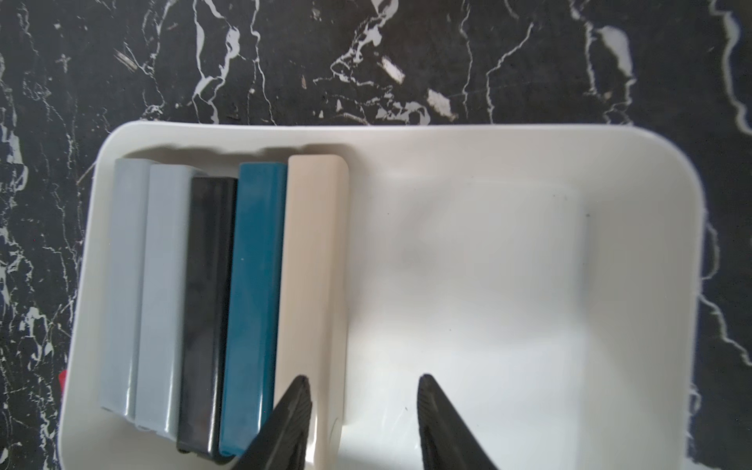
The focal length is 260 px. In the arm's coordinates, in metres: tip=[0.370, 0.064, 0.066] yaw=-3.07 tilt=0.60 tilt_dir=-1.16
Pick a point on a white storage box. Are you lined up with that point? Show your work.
White storage box: at (526, 242)
Spot straight below the gripper: (388, 345)
Gap right in the image ~ 0.070 m
Gap up in the image ~ 0.052 m
Image right, in the arm's axes = (cos(yaw), sin(yaw)) = (cos(-3.07), sin(-3.07)) = (-0.997, -0.072)
Image up, in the arm's axes = (-sin(yaw), cos(yaw)) = (0.072, -0.997)
Move = gap right * image right + gap up * image up = 0.070 * (-0.997, -0.072) + 0.052 * (0.072, -0.997) = (-0.066, -0.057) m
Goal = tip + move = (0.370, 0.064) + (-0.066, -0.057) = (0.304, 0.007) m
Distance to move = sqrt((-0.066)**2 + (-0.057)**2) = 0.087 m
Lined up (within 0.02 m)? 0.087 >= 0.02, so no
